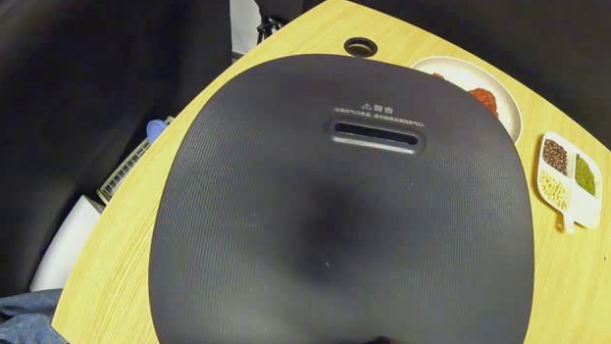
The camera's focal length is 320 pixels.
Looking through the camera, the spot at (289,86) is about 171 millimetres away.
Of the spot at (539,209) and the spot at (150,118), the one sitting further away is the spot at (150,118).
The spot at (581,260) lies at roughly 327 millimetres from the camera.
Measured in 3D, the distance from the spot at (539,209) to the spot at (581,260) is 124 millimetres.
